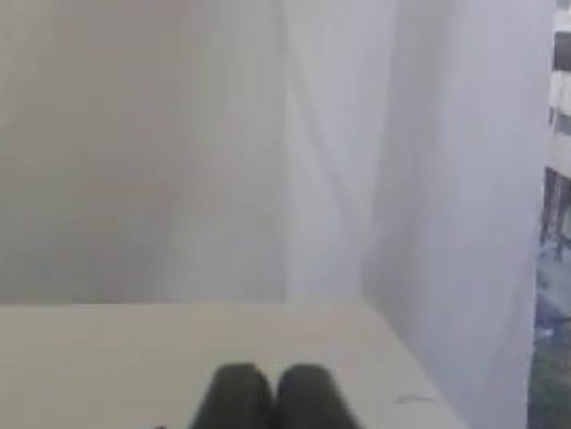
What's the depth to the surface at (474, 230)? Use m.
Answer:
Around 0.854 m.
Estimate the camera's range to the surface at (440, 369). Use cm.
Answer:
Around 88.6 cm.
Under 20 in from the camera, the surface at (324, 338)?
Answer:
No.
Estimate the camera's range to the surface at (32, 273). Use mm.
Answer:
Around 803 mm.
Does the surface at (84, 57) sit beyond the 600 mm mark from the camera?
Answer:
Yes.
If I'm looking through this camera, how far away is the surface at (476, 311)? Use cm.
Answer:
Around 87.7 cm.
